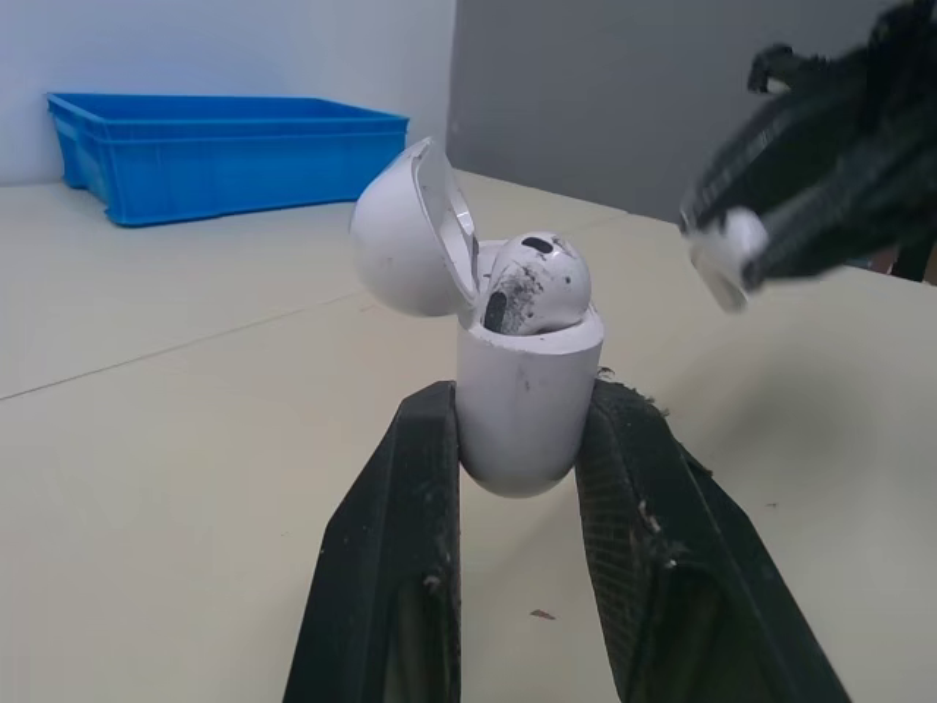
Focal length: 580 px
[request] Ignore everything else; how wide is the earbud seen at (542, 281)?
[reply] Approx. 1.3 centimetres
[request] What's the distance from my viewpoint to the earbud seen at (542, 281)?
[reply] Approx. 7.4 centimetres
